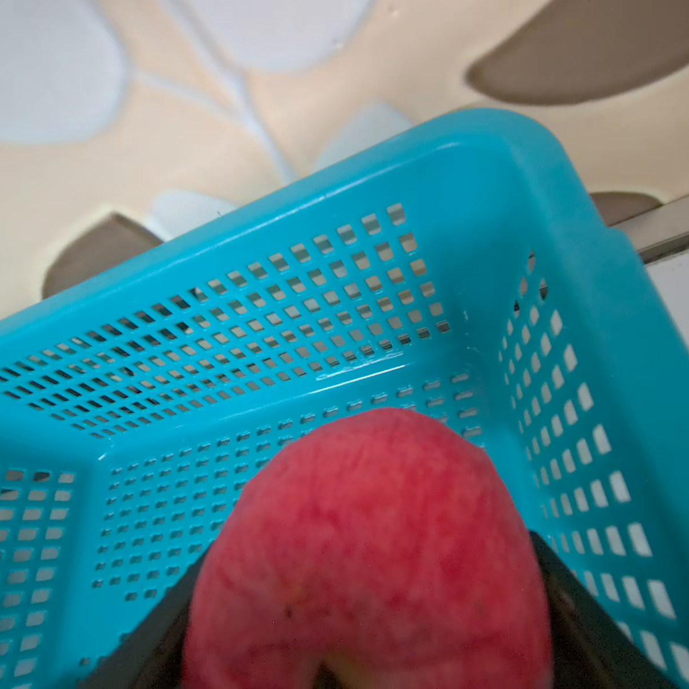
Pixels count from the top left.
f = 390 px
Q: Please estimate the fingertips' distance from the bare red apple at <371, 570>. Round it. Write numbers in words.
A: Three centimetres
